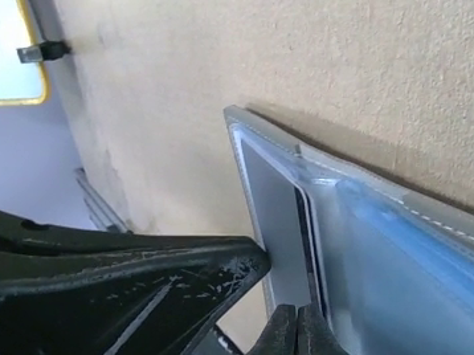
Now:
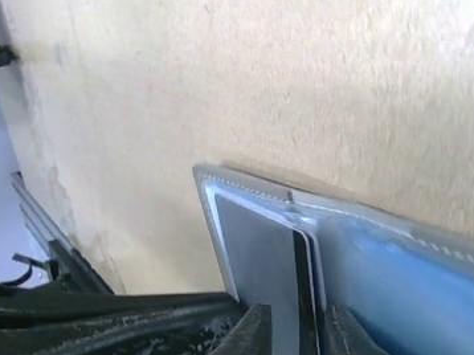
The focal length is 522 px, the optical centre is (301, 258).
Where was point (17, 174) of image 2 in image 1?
[81, 170]
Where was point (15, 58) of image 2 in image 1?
[68, 50]
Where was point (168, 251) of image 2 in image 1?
[201, 205]
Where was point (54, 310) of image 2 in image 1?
[77, 238]
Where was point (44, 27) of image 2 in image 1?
[86, 8]
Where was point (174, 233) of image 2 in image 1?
[204, 185]
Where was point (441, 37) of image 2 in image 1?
out of view
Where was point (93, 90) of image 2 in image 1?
[128, 58]
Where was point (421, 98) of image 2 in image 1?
out of view
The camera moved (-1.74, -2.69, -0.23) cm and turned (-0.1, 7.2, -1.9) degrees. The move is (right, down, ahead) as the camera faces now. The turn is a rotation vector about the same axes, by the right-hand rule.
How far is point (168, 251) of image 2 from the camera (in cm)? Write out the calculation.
Same point in image 1: (201, 205)
Lens distortion: small
Without the rotation = (201, 205) rotated by (0.1, -7.2, 1.9) degrees = (133, 198)
Disparity in y = 198 - 251 = -53 px
Pixels from centre = 198 - 258 = -60 px
Depth = (focal length * move down - pixels from centre * move ahead) / disparity = (522 * (-2.69) - (-60) * (-0.23)) / (-53) = (-1404.18 - 13.8) / (-53) = -1417.98 / (-53) = 26.8 cm
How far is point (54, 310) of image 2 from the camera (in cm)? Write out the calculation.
Same point in image 1: (77, 238)
Lens distortion: small
Without the rotation = (77, 238) rotated by (0.1, -7.2, 1.9) degrees = (-5, 227)
Disparity in y = 227 - 310 = -83 px
Pixels from centre = 227 - 258 = -31 px
Depth = (focal length * move down - pixels from centre * move ahead) / disparity = (522 * (-2.69) - (-31) * (-0.23)) / (-83) = (-1404.18 - 7.13) / (-83) = -1411.31 / (-83) = 17.0 cm
